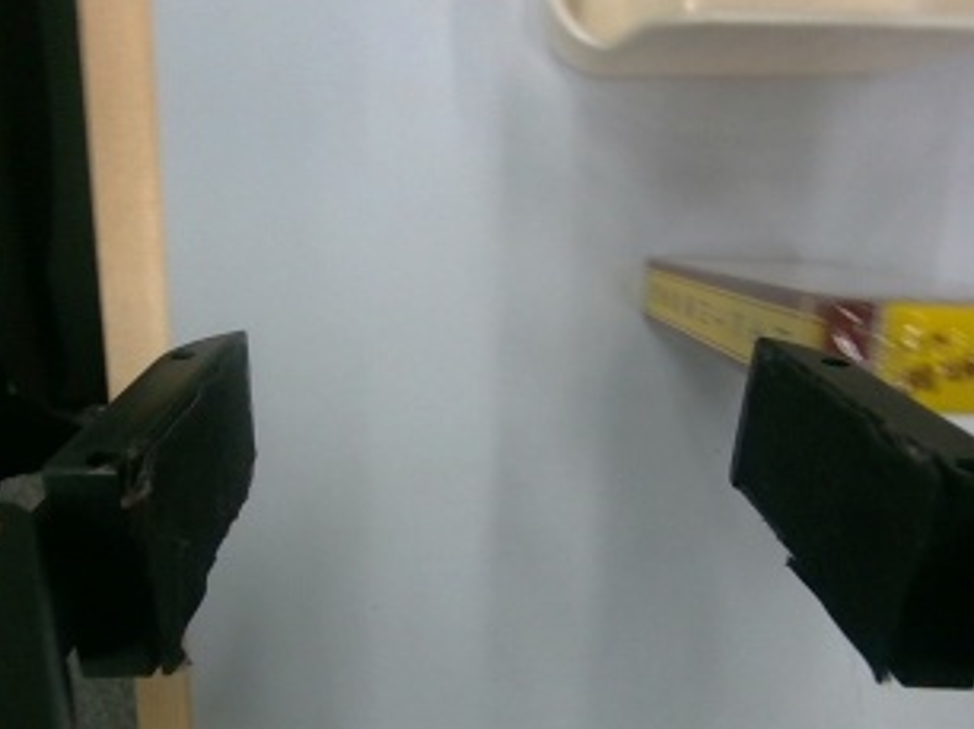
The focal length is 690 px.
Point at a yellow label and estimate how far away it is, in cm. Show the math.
Pixel: (969, 354)
Edge pixels: (968, 412), (971, 307)
Apparent size = sqrt((971 - 968)^2 + (412 - 307)^2) = 105 px
Actual size: about 2.2 cm
Distance from the camera = focal length * actual size / apparent size = 690 * 2.2 / 105 = 14.5 cm
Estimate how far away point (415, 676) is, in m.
0.287
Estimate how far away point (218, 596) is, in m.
0.282
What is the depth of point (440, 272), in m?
0.259
